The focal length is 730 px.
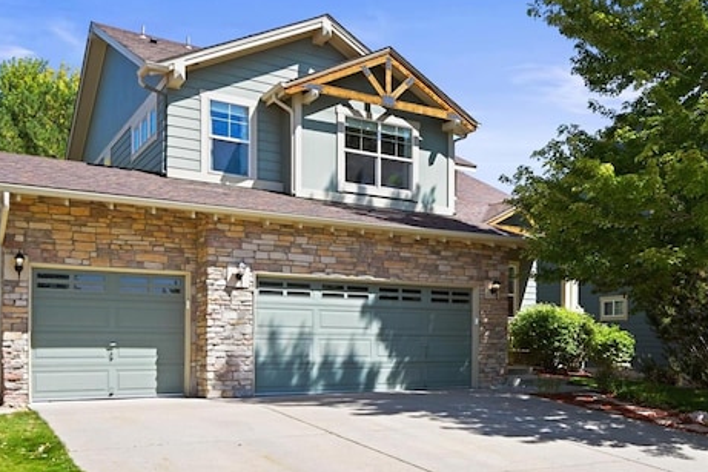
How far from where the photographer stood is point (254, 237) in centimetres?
1282

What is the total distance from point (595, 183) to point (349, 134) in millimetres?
6189

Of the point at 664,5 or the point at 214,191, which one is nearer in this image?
the point at 664,5

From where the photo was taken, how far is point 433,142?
16.2 meters

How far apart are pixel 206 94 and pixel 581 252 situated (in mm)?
7759

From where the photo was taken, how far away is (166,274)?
41.3ft

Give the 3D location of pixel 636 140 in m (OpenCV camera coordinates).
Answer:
(4.45, -1.50, 11.41)

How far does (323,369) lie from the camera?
13.4 metres

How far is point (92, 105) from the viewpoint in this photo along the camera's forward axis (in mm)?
20520

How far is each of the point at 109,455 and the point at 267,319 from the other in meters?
5.60

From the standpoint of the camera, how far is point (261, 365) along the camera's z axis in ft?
42.3

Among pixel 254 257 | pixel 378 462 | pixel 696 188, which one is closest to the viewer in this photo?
pixel 378 462

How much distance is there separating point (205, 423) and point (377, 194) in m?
7.03

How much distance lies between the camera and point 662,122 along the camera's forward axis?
10800mm

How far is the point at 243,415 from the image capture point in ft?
33.8

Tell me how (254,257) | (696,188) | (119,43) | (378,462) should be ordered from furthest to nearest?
(119,43) → (254,257) → (696,188) → (378,462)

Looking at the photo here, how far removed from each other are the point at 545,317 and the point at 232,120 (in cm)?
917

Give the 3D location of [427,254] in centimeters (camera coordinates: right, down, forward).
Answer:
(147, 37, 1451)

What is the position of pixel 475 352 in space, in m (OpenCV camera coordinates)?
(2.51, 2.42, 14.97)

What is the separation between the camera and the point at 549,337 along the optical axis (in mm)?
18193

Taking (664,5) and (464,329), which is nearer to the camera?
(664,5)

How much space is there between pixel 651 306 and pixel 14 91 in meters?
28.0

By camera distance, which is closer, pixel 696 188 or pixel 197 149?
pixel 696 188
